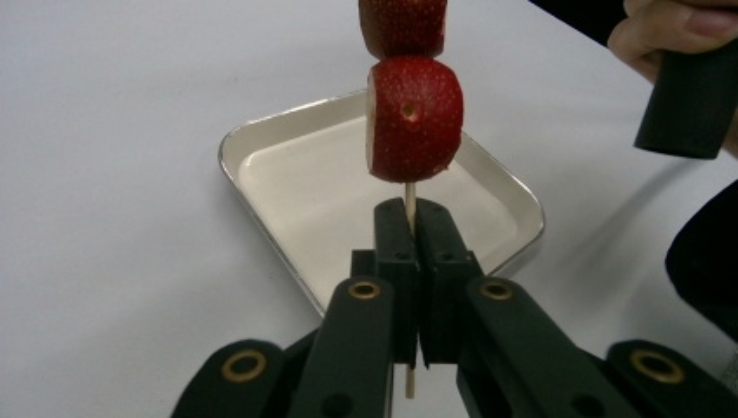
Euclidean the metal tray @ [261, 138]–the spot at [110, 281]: 109mm.
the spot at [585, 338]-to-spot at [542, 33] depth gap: 245mm.
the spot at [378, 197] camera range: 225mm.
